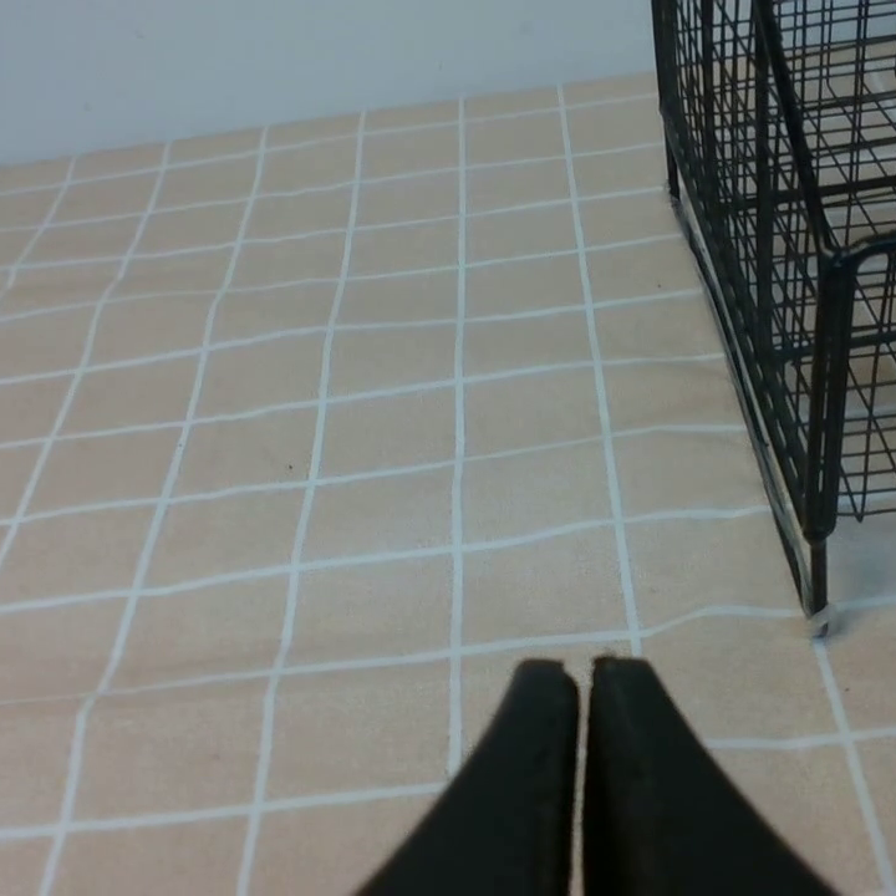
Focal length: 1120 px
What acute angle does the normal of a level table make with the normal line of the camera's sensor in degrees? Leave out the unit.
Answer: 50
